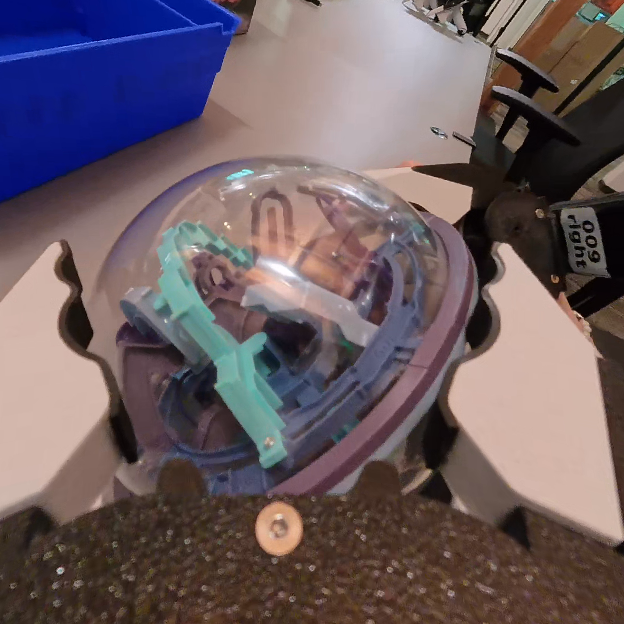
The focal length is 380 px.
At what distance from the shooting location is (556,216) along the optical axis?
0.781 ft

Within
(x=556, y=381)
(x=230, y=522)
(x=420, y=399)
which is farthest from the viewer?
(x=420, y=399)

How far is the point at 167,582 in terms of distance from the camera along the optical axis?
0.048 metres

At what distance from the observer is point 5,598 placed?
0.150 ft

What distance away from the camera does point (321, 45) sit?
690 mm

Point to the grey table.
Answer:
(344,87)

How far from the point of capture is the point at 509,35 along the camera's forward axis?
184.81 inches

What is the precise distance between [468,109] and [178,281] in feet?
3.013

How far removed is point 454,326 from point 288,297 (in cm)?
5.1

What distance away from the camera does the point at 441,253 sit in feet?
0.457

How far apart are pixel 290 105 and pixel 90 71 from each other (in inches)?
12.74

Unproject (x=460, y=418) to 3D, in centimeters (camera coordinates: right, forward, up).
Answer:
(2.6, 7.4, -1.8)

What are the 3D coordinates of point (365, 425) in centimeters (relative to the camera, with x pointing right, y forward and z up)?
(1.3, 10.5, -2.8)

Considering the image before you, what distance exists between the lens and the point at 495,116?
11.904 feet

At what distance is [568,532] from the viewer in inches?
2.41

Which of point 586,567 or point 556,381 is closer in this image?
point 586,567

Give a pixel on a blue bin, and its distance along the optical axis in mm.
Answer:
(23, 67), 174 mm

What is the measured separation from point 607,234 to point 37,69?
1.030 feet
